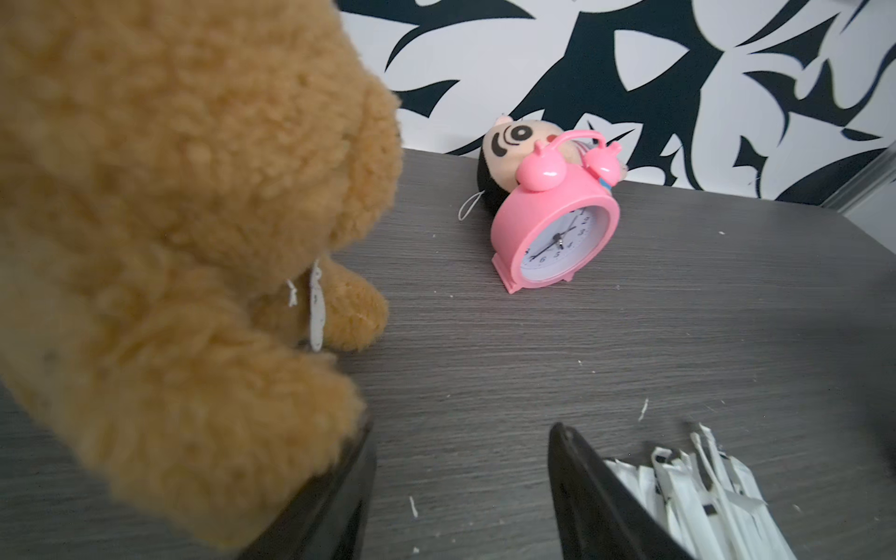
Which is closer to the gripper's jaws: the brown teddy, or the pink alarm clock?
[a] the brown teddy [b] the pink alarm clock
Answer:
a
